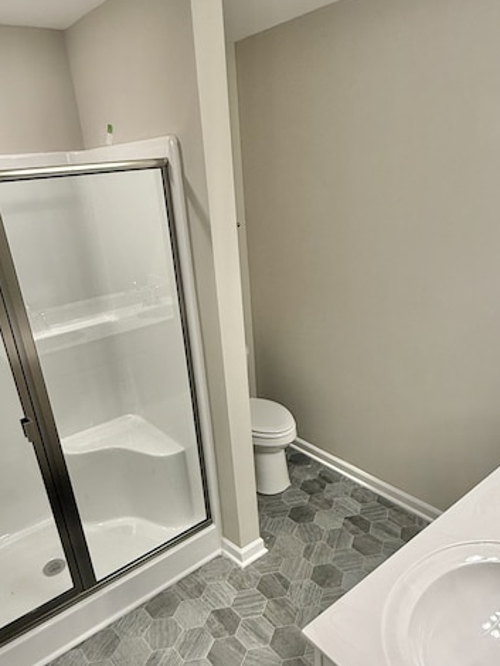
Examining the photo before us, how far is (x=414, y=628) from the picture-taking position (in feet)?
3.23

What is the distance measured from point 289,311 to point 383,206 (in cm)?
82

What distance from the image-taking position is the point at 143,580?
2.03 metres

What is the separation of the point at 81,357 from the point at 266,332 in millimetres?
1108

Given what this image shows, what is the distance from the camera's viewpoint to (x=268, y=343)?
3070 mm

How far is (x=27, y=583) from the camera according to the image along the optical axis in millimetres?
2044

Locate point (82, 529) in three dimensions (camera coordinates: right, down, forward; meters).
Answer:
(-0.68, 0.81, 1.95)

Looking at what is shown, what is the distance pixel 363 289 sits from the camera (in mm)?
2418

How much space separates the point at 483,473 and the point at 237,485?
1084 mm

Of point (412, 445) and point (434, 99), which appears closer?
point (434, 99)

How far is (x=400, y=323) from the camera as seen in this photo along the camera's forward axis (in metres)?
2.30

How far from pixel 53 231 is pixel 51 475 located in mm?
1205

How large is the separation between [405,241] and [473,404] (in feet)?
2.45

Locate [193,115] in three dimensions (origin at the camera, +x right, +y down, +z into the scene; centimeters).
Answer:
(-19, -70, 173)

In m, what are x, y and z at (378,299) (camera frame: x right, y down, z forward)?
(0.60, -0.14, 2.37)

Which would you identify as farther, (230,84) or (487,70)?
(230,84)

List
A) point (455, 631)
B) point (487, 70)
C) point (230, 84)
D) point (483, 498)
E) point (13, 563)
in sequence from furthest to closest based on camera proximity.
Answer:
point (230, 84)
point (13, 563)
point (487, 70)
point (483, 498)
point (455, 631)

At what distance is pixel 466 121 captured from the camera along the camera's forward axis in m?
1.90

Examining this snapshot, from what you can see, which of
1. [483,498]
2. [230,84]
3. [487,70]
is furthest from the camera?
[230,84]

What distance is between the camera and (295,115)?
8.12 ft

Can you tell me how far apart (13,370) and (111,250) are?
0.88 meters

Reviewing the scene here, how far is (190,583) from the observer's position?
6.99ft
